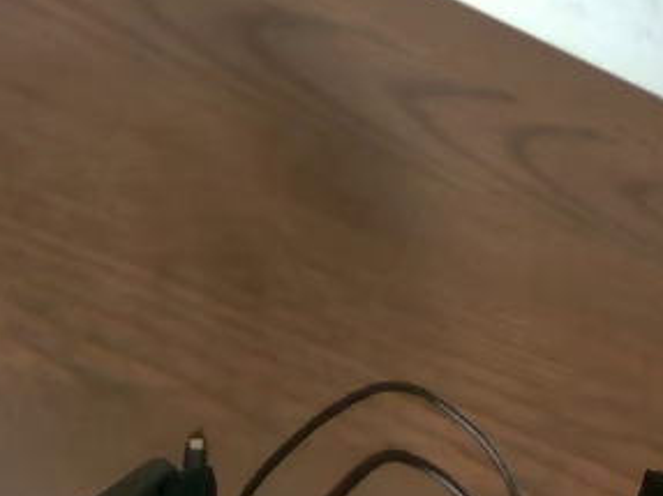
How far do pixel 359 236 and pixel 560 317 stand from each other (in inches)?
5.87

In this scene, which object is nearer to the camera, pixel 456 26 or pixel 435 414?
pixel 435 414

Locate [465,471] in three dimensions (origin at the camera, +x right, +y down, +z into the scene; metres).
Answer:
(0.080, 0.132, 0.437)

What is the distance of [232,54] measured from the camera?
0.490 m

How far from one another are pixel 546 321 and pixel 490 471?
10.9 centimetres

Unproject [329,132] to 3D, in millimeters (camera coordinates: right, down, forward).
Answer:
(0, -75, 491)

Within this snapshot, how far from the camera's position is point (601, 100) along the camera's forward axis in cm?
58.0

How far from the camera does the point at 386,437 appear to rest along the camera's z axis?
431 mm

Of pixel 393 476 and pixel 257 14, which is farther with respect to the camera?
pixel 257 14

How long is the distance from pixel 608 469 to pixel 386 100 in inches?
11.25

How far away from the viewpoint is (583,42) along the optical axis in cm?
57.2

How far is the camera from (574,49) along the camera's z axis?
1.910 feet

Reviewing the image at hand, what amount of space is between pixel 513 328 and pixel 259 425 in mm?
176

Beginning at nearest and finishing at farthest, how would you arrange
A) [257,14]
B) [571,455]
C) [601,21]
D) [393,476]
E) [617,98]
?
[393,476], [571,455], [257,14], [601,21], [617,98]

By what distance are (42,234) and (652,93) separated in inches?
18.72

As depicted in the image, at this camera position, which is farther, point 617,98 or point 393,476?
point 617,98

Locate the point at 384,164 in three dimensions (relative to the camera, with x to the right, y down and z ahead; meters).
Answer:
(0.036, -0.055, 0.495)

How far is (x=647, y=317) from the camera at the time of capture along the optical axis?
518mm

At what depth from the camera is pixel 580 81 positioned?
0.579 meters

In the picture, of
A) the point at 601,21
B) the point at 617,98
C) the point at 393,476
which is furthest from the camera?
the point at 617,98

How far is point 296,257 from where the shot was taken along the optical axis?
0.454 metres

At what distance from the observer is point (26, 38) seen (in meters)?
0.452

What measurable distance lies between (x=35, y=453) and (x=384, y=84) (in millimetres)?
309
